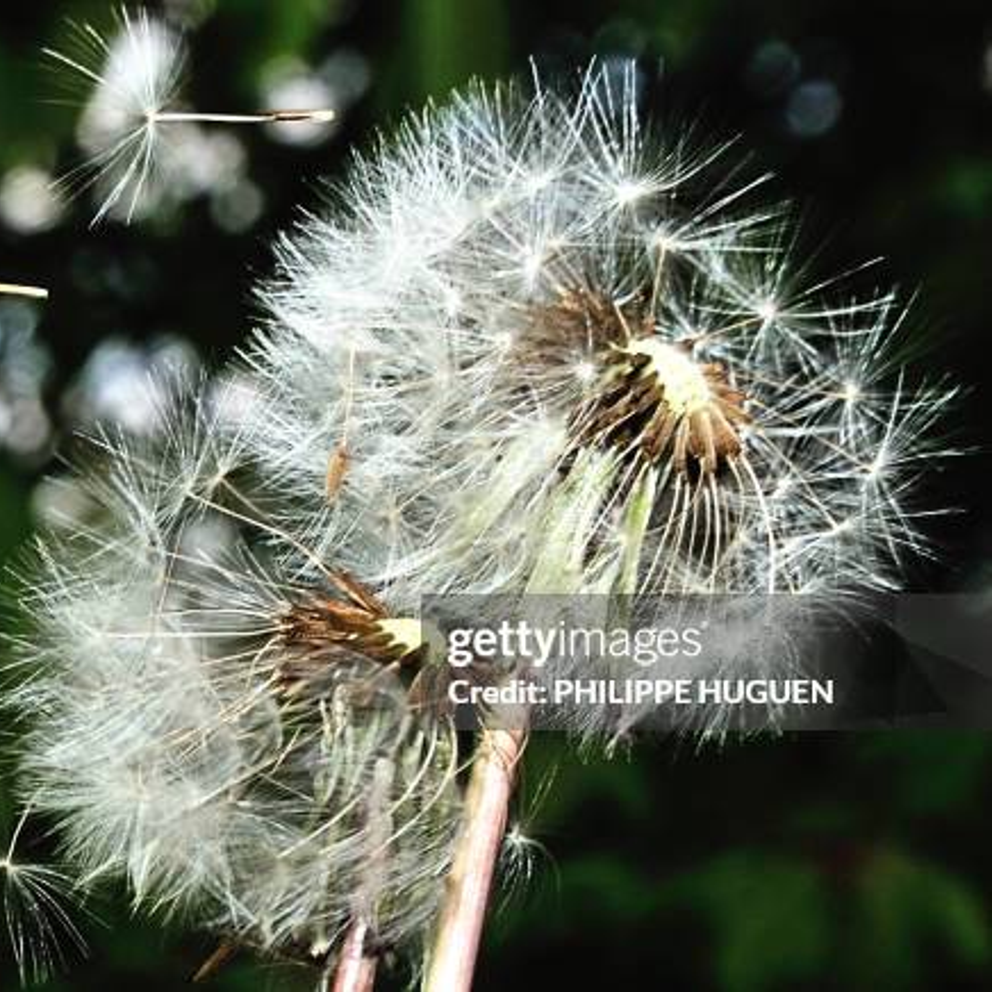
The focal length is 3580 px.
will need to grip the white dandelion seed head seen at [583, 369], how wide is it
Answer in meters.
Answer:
0.038
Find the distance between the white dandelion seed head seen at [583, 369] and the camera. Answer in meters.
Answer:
0.185
